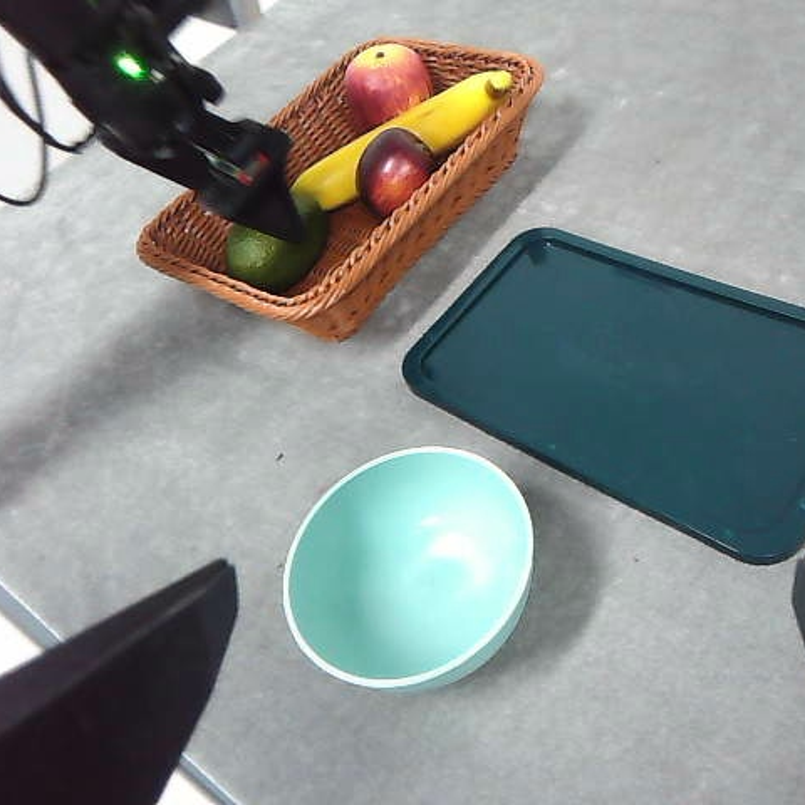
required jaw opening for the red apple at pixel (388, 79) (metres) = 0.068
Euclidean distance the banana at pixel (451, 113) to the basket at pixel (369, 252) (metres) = 0.152
